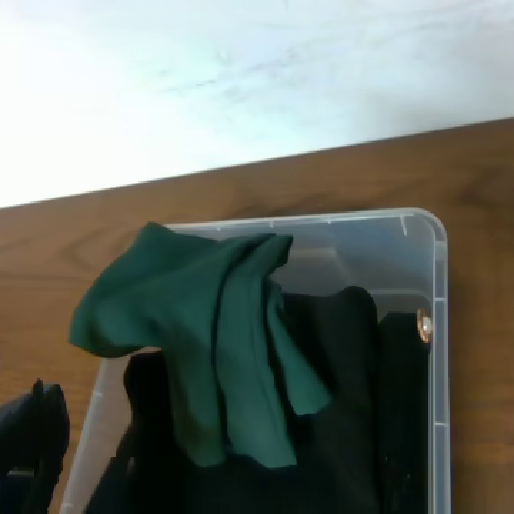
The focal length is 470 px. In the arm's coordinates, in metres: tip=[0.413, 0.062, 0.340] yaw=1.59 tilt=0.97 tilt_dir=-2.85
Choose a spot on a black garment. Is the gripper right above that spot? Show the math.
Black garment: at (401, 393)
Spot straight below the gripper: (428, 475)
Gap right in the picture: about -0.012 m
Gap up in the picture: about 0.051 m
Picture right, in the arm's axes = (cos(yaw), sin(yaw)) = (cos(1.59), sin(1.59)) = (-0.019, 1.000)
Picture up, in the arm's axes = (-sin(yaw), cos(yaw)) = (-1.000, -0.019)
Move = gap right * picture right + gap up * picture up = -0.012 * (-0.019, 1.000) + 0.051 * (-1.000, -0.019) = (-0.051, -0.013) m
New position = tip + move = (0.413, 0.062) + (-0.051, -0.013) = (0.362, 0.049) m
Distance to move = sqrt((-0.051)^2 + (-0.013)^2) = 0.053 m
Lined up (within 0.02 m)? 0.053 >= 0.02, so no
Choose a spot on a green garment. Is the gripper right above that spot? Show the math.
Green garment: at (186, 297)
Spot straight below the gripper: (428, 475)
Gap right in the picture: about -0.156 m
Gap up in the picture: about 0.120 m
Picture right, in the arm's axes = (cos(yaw), sin(yaw)) = (cos(1.59), sin(1.59)) = (-0.019, 1.000)
Picture up, in the arm's axes = (-sin(yaw), cos(yaw)) = (-1.000, -0.019)
Move = gap right * picture right + gap up * picture up = -0.156 * (-0.019, 1.000) + 0.120 * (-1.000, -0.019) = (-0.117, -0.158) m
New position = tip + move = (0.413, 0.062) + (-0.117, -0.158) = (0.296, -0.096) m
Distance to move = sqrt((-0.117)^2 + (-0.158)^2) = 0.197 m
Lined up (within 0.02 m)? 0.197 >= 0.02, so no
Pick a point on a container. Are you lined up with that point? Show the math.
Container: at (376, 250)
Spot straight below the gripper: (428, 475)
Gap right in the picture: about -0.026 m
Gap up in the picture: about 0.177 m
Picture right, in the arm's axes = (cos(yaw), sin(yaw)) = (cos(1.59), sin(1.59)) = (-0.019, 1.000)
Picture up, in the arm's axes = (-sin(yaw), cos(yaw)) = (-1.000, -0.019)
Move = gap right * picture right + gap up * picture up = -0.026 * (-0.019, 1.000) + 0.177 * (-1.000, -0.019) = (-0.177, -0.029) m
New position = tip + move = (0.413, 0.062) + (-0.177, -0.029) = (0.236, 0.033) m
Distance to move = sqrt((-0.177)^2 + (-0.029)^2) = 0.179 m
Lined up (within 0.02 m)? 0.179 >= 0.02, so no
